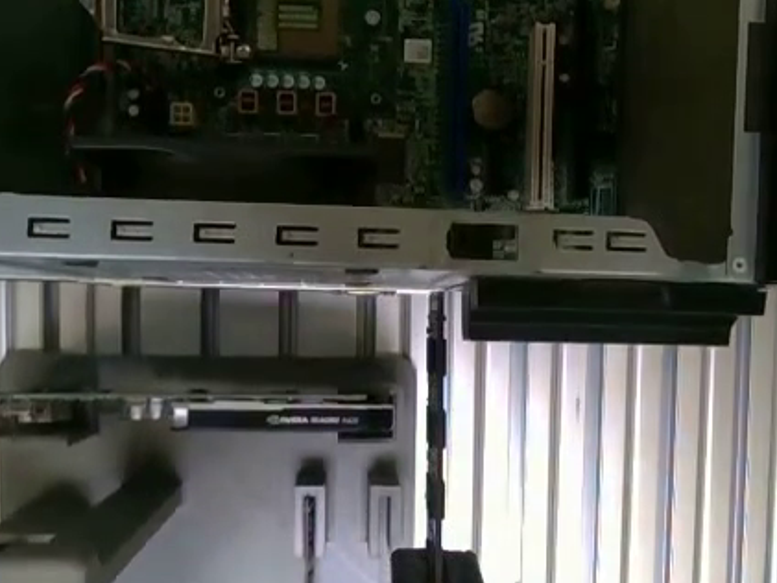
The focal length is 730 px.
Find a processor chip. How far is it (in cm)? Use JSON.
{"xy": [298, 8], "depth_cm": 34.7}
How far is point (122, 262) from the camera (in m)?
0.21
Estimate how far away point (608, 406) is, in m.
0.38
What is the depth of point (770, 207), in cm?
20.6
